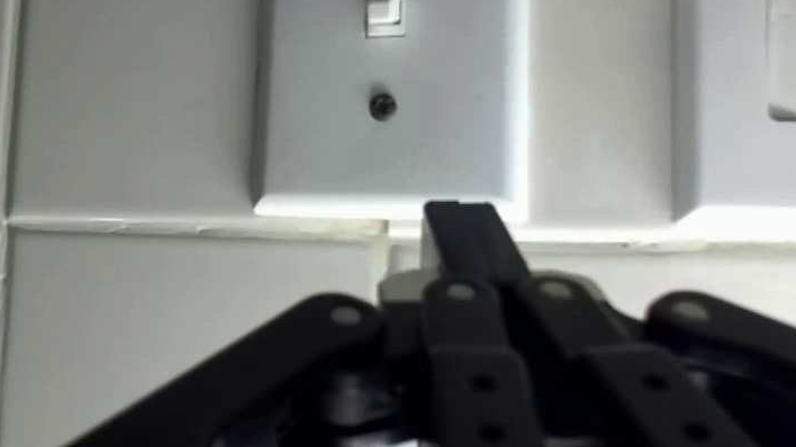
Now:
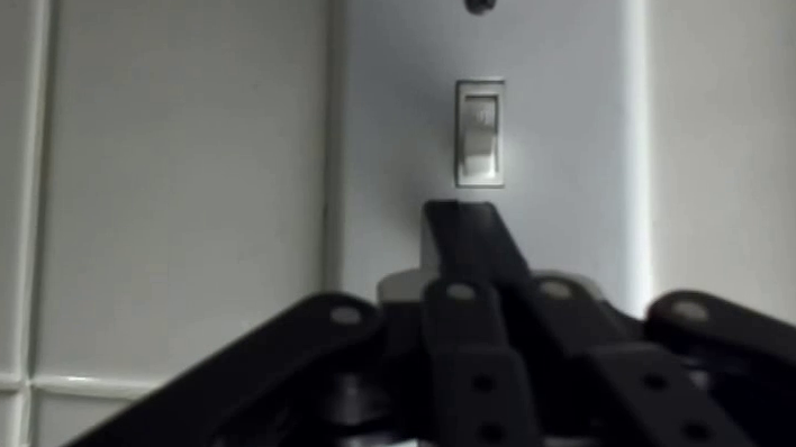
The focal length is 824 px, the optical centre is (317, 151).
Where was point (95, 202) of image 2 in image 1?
[63, 66]
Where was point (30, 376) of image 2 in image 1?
[7, 217]
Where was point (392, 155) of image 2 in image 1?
[313, 13]
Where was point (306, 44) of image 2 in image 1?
out of view
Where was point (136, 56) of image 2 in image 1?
out of view
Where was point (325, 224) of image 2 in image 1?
[257, 76]
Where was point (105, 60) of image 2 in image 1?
out of view
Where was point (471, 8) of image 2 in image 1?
out of view
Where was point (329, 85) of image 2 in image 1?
out of view
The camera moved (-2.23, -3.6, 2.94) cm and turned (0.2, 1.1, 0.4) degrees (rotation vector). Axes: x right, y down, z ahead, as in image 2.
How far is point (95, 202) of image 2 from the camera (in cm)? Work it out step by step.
Same point in image 1: (63, 66)
Lens distortion: small
With the camera's turn undone = (63, 66) rotated by (-0.2, -1.1, -0.4) degrees = (45, 70)
Shift in y = 70 - 202 = -132 px
Pixels from centre = 70 - 151 = -81 px
Depth = (focal length * move down - pixels from centre * move ahead) / shift = (824 * (-3.6) - (-81) * 2.94) / (-132) = (-2966.4 - (-238.14)) / (-132) = -2728.26 / (-132) = 20.7 cm
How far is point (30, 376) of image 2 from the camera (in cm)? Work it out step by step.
Same point in image 1: (7, 217)
Lens distortion: small
With the camera's turn undone = (7, 217) rotated by (-0.2, -1.1, -0.4) degrees = (-11, 223)
Shift in y = 223 - 376 = -153 px
Pixels from centre = 223 - 151 = 72 px
Depth = (focal length * move down - pixels from centre * move ahead) / shift = (824 * (-3.6) - 72 * 2.94) / (-153) = (-2966.4 - 211.68) / (-153) = -3178.08 / (-153) = 20.8 cm
